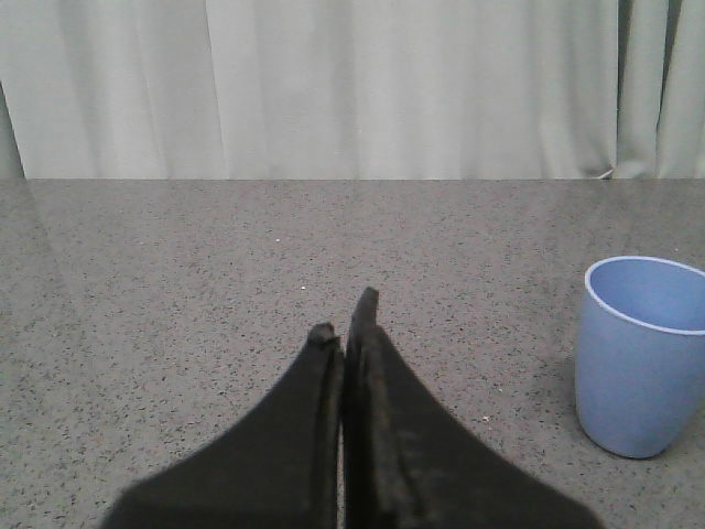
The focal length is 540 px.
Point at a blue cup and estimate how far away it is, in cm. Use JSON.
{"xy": [640, 358], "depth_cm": 28.6}
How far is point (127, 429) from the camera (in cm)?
36.0
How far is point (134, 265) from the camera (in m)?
0.557
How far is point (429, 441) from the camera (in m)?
0.074
